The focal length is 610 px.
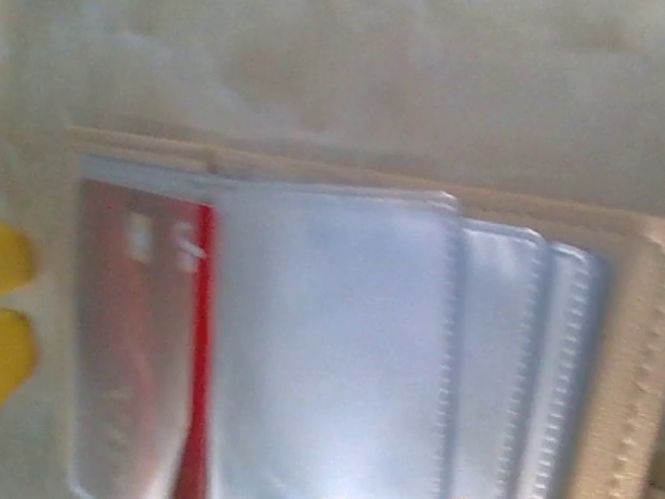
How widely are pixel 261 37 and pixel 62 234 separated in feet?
0.305

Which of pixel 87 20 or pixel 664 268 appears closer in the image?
pixel 664 268

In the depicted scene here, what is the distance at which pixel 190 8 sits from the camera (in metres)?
0.147

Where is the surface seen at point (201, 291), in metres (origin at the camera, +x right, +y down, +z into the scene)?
(-0.029, 0.009, 0.137)

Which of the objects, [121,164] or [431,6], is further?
[121,164]

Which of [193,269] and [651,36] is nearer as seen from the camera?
[651,36]

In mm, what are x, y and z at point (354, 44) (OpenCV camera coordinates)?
(4, -39, 119)

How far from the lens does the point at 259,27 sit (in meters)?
0.134

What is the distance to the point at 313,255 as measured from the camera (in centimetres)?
12.5

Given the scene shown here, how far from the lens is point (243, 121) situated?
13.9 centimetres

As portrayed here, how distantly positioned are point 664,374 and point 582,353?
0.013 meters

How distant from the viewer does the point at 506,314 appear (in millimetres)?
98

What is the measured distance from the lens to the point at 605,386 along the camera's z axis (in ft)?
0.305

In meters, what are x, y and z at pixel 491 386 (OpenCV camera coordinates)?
(0.027, 0.023, 0.099)

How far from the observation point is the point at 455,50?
10.6cm

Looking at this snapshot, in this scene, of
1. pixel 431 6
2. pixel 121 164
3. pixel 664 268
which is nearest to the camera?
pixel 664 268

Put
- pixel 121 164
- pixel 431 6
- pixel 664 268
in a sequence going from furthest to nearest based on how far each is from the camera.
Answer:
1. pixel 121 164
2. pixel 431 6
3. pixel 664 268

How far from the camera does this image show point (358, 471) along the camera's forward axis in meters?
0.119

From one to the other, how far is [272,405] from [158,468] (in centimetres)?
4.2

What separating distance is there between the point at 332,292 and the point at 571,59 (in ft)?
0.198

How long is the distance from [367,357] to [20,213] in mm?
138

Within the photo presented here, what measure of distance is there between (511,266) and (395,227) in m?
0.024

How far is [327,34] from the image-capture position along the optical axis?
123mm
